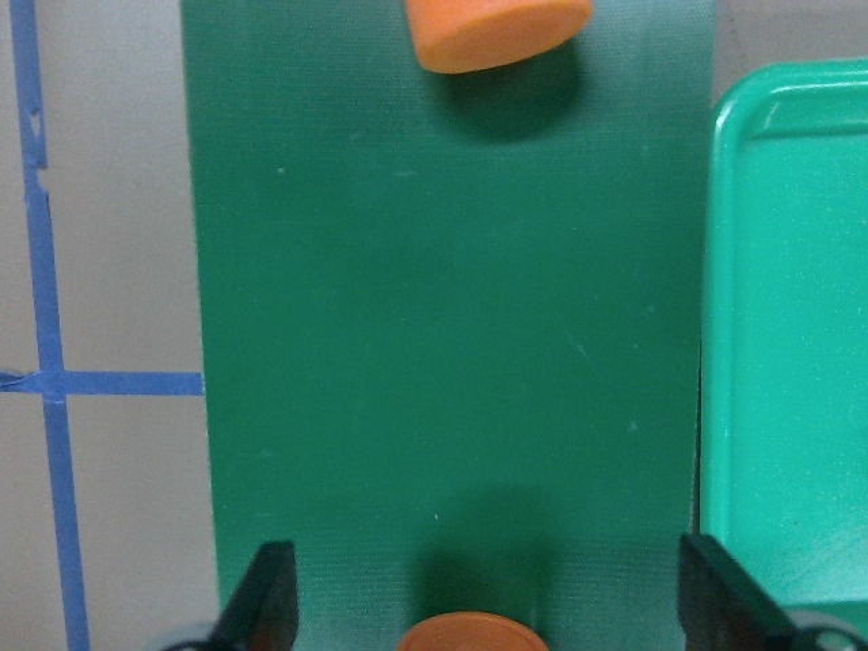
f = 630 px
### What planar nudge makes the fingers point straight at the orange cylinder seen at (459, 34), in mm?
Left: 6 mm, up: 130 mm

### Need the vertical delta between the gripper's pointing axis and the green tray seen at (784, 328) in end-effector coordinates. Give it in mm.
Up: 45 mm

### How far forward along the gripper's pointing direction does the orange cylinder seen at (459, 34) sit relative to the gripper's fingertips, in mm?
13 mm

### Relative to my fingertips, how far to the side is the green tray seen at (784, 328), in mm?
Right: 129 mm

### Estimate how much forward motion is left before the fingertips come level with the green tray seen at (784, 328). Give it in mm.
102 mm

